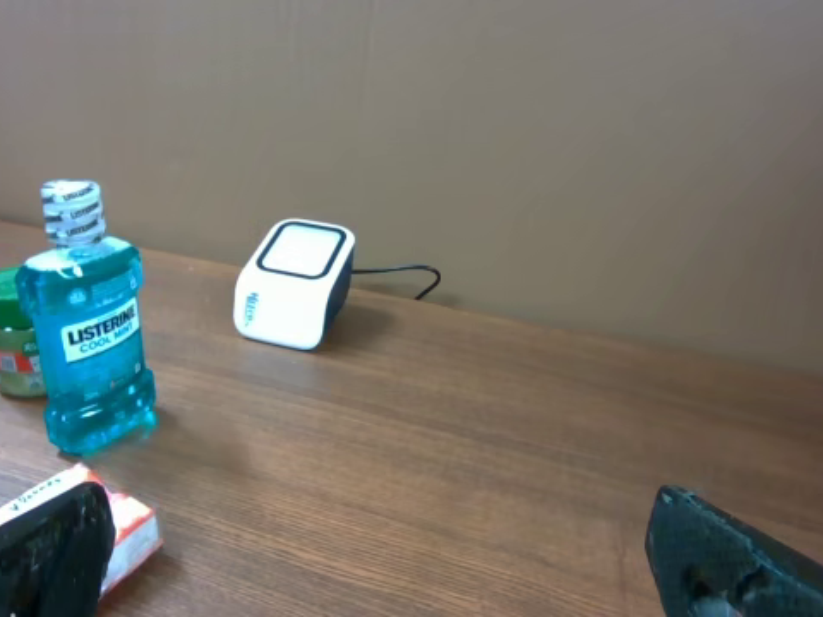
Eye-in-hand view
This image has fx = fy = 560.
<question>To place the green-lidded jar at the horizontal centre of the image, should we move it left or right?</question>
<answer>right</answer>
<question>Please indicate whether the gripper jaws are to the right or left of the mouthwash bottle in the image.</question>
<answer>right</answer>
